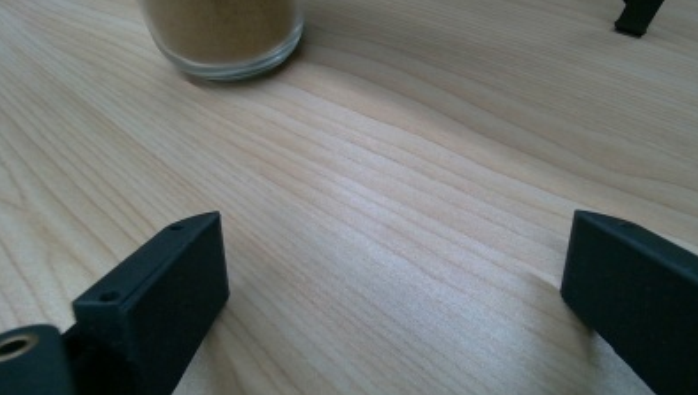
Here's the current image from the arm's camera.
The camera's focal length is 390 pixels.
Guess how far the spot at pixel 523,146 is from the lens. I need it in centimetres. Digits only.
18.0
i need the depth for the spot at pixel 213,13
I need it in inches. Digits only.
7.0
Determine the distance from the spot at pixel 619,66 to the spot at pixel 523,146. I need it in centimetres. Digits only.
10.1
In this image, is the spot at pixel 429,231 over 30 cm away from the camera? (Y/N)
N
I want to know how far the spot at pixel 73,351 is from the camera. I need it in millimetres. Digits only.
63
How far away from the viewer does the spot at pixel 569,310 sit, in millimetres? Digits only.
129
